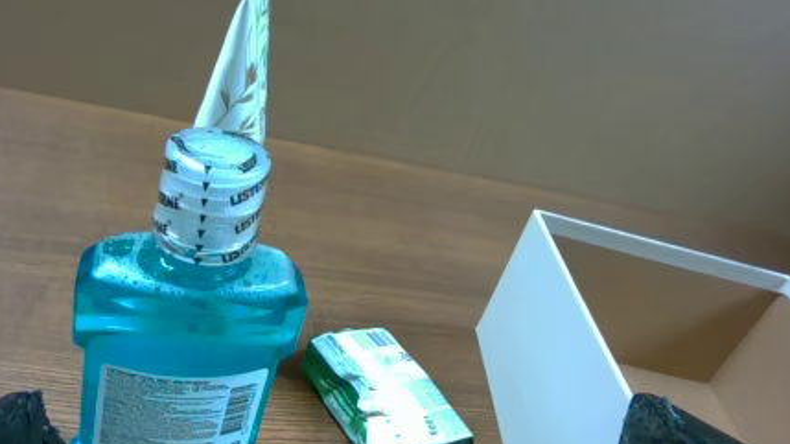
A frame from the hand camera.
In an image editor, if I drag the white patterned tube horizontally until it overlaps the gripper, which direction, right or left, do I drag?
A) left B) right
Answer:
B) right
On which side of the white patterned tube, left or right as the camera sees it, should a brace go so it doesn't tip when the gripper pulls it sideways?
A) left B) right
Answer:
B) right
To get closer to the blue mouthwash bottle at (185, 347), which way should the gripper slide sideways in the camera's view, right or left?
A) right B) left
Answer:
B) left
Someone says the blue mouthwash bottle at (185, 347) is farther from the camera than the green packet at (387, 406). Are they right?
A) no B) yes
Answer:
A) no
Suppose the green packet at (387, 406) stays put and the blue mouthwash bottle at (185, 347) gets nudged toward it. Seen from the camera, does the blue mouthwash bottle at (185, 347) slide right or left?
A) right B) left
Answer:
A) right
